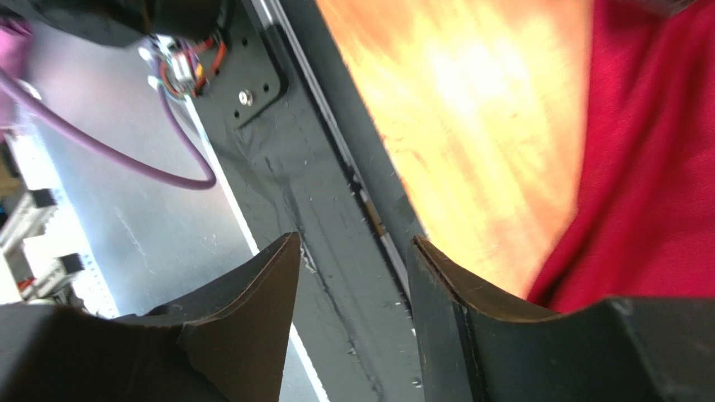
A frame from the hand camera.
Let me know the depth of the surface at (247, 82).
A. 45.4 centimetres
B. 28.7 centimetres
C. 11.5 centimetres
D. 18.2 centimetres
B

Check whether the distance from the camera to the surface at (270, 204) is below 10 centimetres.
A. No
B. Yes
A

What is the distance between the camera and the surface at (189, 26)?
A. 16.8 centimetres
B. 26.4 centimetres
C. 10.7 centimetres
B

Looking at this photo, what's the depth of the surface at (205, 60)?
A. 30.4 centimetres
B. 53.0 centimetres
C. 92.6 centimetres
A

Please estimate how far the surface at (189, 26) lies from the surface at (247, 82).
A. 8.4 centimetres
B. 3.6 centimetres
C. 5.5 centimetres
C

